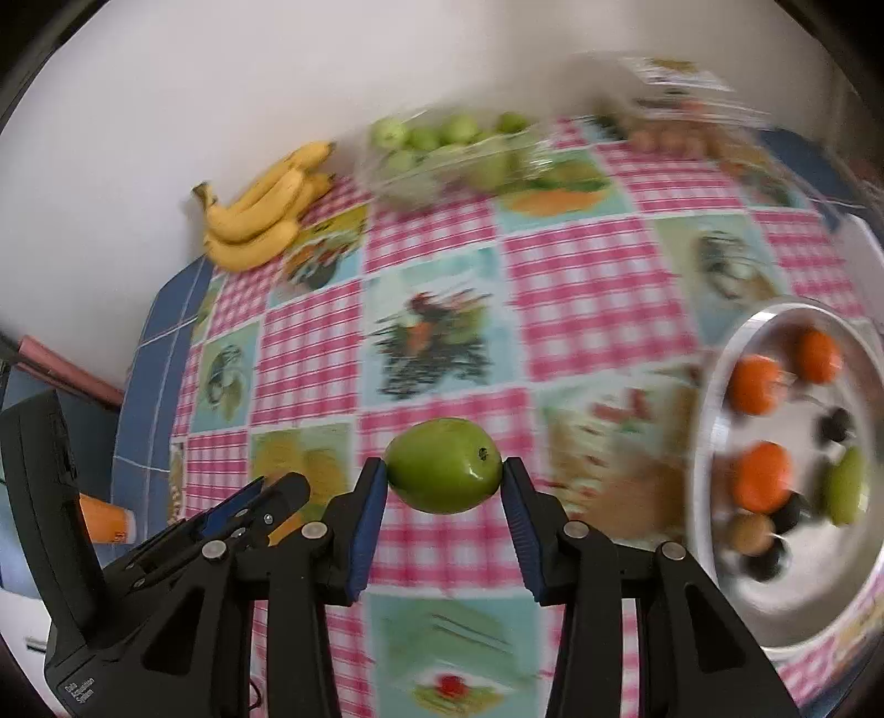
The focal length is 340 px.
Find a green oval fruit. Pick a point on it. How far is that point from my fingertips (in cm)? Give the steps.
Where the fingertips would meet: pixel (442, 472), depth ≈ 12.9 cm
Green oval fruit: pixel (443, 464), depth ≈ 10.9 cm
Ahead = object depth − fingertip depth = 10.9 − 12.9 = -2.0 cm
Right of the fingertips ≈ 0.0 cm
Down from the fingertips ≈ -0.9 cm
Distance = √(ahead² + right² + down²) = √((-2.0)² + 0.0² + (-0.9)²) = 2.2 cm
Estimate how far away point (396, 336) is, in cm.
25.6
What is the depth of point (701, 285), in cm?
18.6
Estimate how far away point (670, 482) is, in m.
0.159
